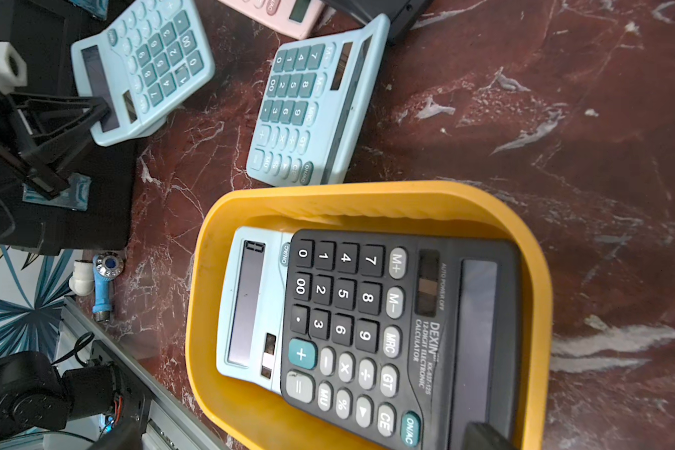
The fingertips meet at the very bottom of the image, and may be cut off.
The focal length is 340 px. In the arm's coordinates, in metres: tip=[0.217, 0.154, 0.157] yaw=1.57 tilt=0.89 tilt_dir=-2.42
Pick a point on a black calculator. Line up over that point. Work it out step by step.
Black calculator: pixel (403, 341)
Going straight down, the gripper lands at: (438, 377)
Gap right in the image ~ -0.019 m
Gap up in the image ~ 0.017 m
Image right, in the arm's axes = (cos(yaw), sin(yaw)) = (cos(1.57), sin(1.57)) = (0.001, 1.000)
Image up, in the arm's axes = (-sin(yaw), cos(yaw)) = (-1.000, 0.001)
Move = gap right * image right + gap up * image up = -0.019 * (0.001, 1.000) + 0.017 * (-1.000, 0.001) = (-0.017, -0.019) m
Target = tip + move = (0.217, 0.154) + (-0.017, -0.019) = (0.200, 0.135) m
Length of the move = sqrt((-0.017)**2 + (-0.019)**2) = 0.025 m
Lined up before moving (within 0.02 m)? 0.025 >= 0.02, so no
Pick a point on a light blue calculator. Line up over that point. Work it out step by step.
Light blue calculator: pixel (144, 63)
Going straight down, the gripper lands at: (438, 377)
Gap right in the image ~ -0.254 m
Gap up in the image ~ 0.261 m
Image right, in the arm's axes = (cos(yaw), sin(yaw)) = (cos(1.57), sin(1.57)) = (0.001, 1.000)
Image up, in the arm's axes = (-sin(yaw), cos(yaw)) = (-1.000, 0.001)
Move = gap right * image right + gap up * image up = -0.254 * (0.001, 1.000) + 0.261 * (-1.000, 0.001) = (-0.261, -0.254) m
Target = tip + move = (0.217, 0.154) + (-0.261, -0.254) = (-0.044, -0.100) m
Length of the move = sqrt((-0.261)**2 + (-0.254)**2) = 0.364 m
Lined up before moving (within 0.02 m)? 0.364 >= 0.02, so no
